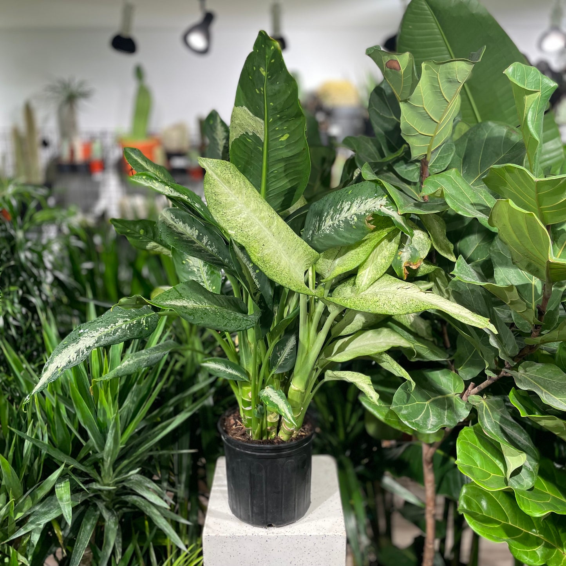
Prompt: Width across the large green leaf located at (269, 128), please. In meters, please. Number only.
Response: 0.18

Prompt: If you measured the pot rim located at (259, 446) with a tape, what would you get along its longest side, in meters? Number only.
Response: 0.24

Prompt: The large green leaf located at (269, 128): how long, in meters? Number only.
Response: 0.43

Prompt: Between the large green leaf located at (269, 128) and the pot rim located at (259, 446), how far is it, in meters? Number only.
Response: 0.83

